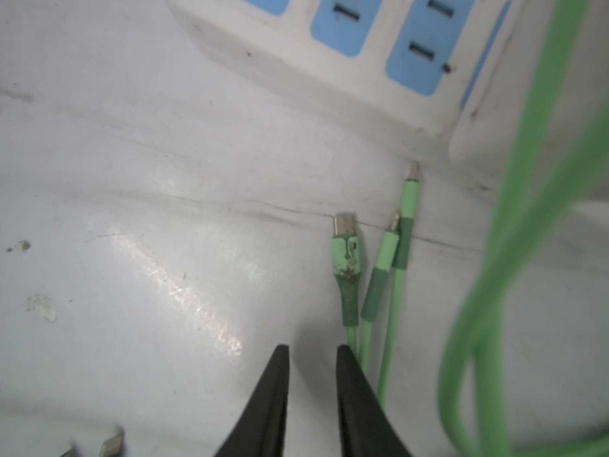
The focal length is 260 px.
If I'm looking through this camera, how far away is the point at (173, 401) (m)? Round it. 0.11 meters
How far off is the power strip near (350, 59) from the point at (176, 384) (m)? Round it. 0.13 meters
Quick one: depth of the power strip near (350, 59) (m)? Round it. 0.07 meters
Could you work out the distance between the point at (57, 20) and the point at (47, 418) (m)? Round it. 0.15 meters
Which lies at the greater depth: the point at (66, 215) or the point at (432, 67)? the point at (66, 215)
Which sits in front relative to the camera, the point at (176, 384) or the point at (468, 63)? the point at (468, 63)
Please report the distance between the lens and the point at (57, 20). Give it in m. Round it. 0.10 meters
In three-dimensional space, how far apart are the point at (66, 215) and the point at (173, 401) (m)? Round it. 0.08 meters
